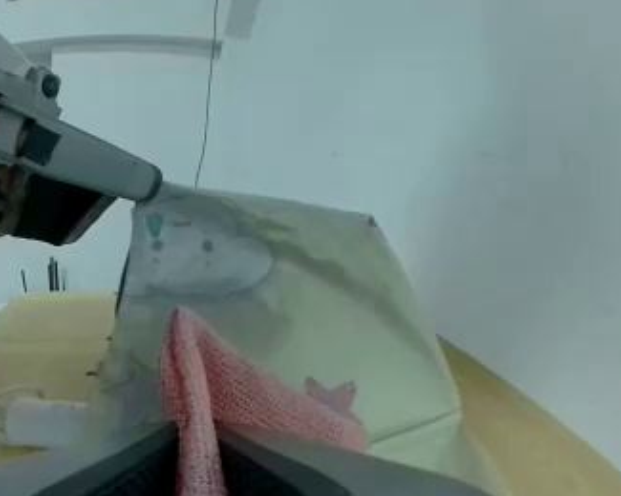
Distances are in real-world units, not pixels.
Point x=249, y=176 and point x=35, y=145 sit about 96.0 cm from each other.
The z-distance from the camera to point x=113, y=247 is 100.7 cm.
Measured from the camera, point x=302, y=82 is 73.2 cm away.
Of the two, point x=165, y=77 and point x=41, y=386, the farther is point x=165, y=77.
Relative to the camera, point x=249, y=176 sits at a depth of 103.9 cm.
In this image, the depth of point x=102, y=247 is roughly 97.9 cm.
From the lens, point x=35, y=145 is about 10.3 cm away.
